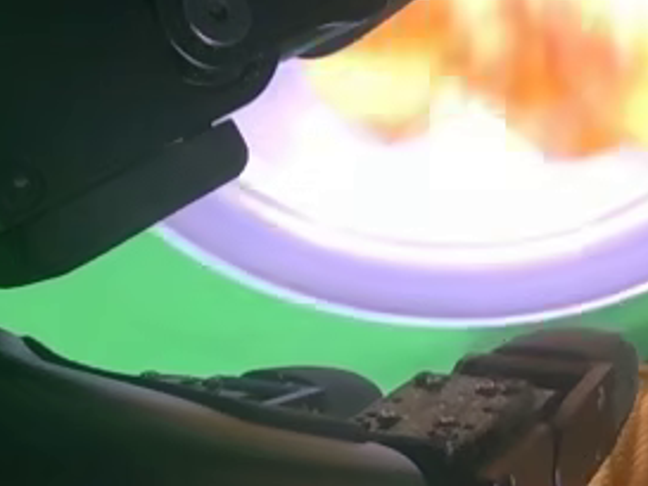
(1) In the actual world, the spot at pixel (342, 290) is how far from the plate seen at (385, 278)? Tell me briefly.
Solution: About 1.4 cm, straight-line.
(2) If I drew a straight line from the spot at pixel (437, 333) to the spot at pixel (380, 290), how long would it be? Tell me briefly.
Solution: Straight line: 3.4 cm.
(3) i need the depth for the plate seen at (385, 278)
Answer in a sentence.
Solution: Its depth is about 28.5 cm.
(4) Q: distance between the spot at pixel (544, 3) and the spot at pixel (499, 197)? Tell me briefly.
Solution: Looks like 6.6 cm.
